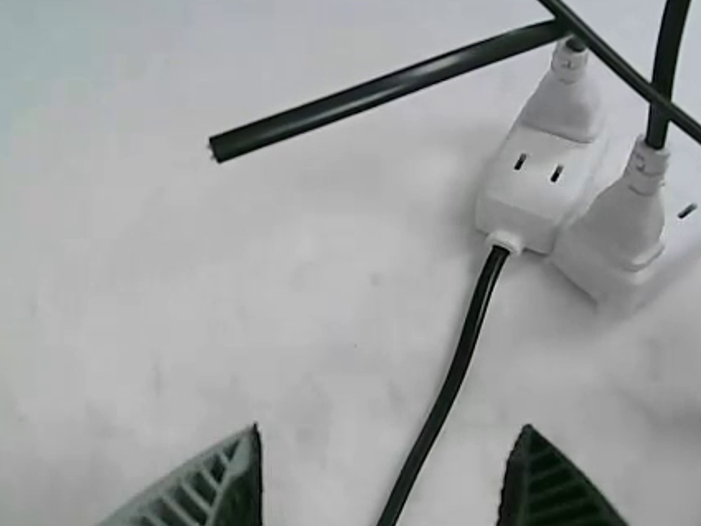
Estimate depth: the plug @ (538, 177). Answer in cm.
The plug @ (538, 177) sits about 24.3 centimetres away.
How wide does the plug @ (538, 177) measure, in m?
Best guess: 0.031 metres.
